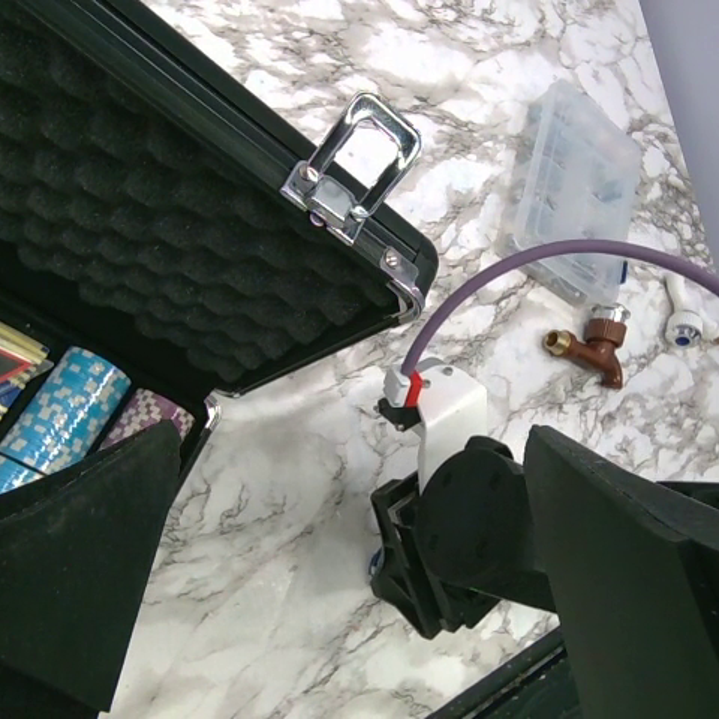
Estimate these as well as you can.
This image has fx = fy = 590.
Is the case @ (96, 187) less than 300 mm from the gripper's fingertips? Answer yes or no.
Yes
